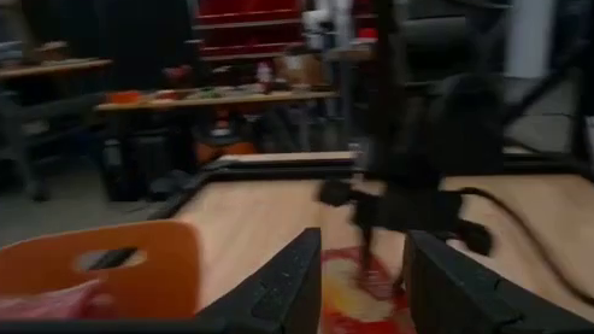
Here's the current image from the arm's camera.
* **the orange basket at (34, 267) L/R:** Left.
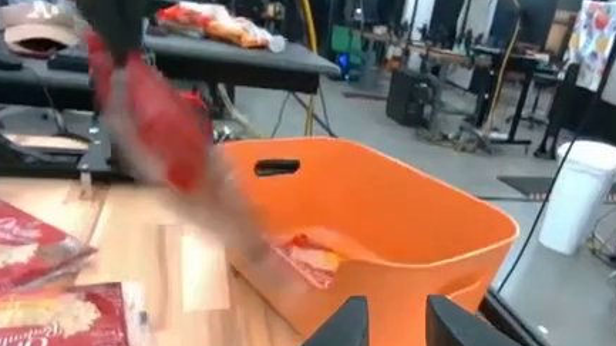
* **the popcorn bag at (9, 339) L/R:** Left.
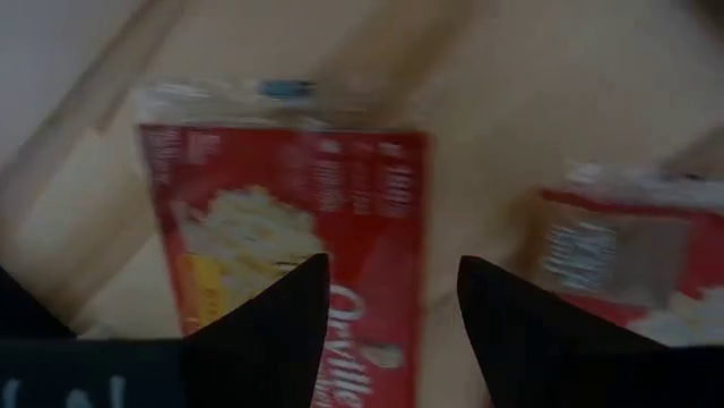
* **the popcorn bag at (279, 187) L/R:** Left.
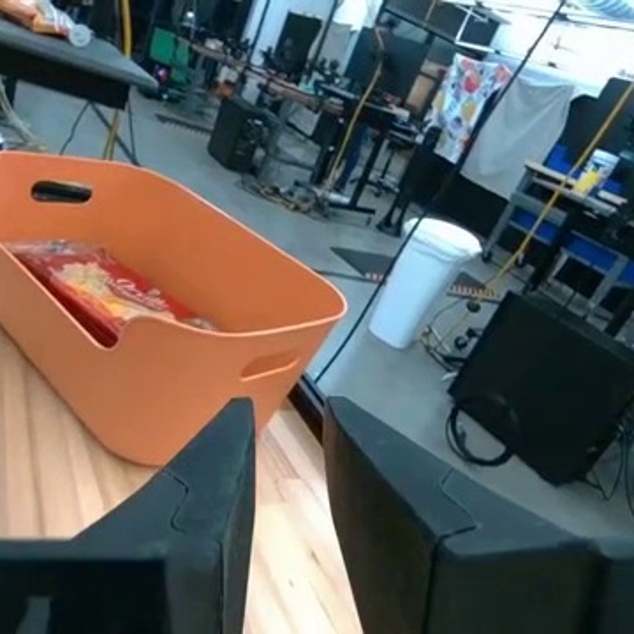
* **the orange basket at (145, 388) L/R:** Left.
